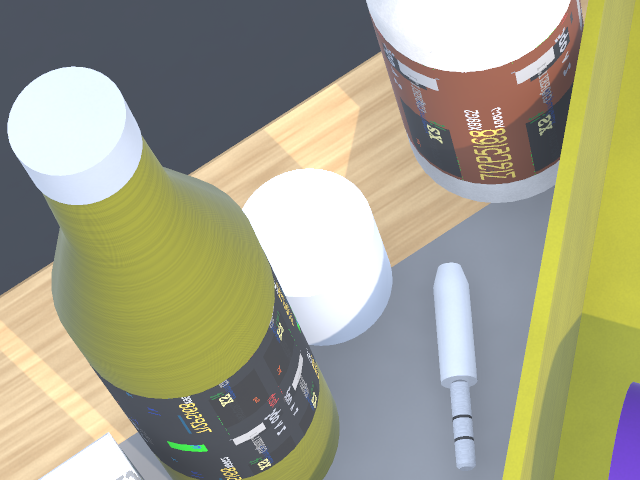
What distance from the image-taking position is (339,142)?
0.826 m

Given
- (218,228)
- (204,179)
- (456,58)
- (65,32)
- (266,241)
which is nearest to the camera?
(218,228)

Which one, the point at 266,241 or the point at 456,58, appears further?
the point at 266,241

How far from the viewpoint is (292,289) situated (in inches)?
29.87

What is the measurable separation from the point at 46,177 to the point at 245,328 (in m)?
0.102

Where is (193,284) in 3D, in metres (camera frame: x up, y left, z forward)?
(-0.012, 0.034, 0.635)

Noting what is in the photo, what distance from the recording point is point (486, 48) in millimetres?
708

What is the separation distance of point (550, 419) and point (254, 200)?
0.122m

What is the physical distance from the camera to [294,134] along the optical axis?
0.831 metres

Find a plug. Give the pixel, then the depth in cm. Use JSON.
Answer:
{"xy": [456, 355], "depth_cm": 77.3}

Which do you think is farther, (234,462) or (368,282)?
(368,282)

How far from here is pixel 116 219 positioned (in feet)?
1.967

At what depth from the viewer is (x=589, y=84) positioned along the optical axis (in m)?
0.734

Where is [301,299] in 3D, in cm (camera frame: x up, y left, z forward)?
(-1.9, 0.6, 75.9)

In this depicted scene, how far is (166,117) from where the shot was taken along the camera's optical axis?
1444 mm

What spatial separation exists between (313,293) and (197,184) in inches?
4.60

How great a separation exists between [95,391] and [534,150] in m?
0.170

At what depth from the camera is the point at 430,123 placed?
76.4cm
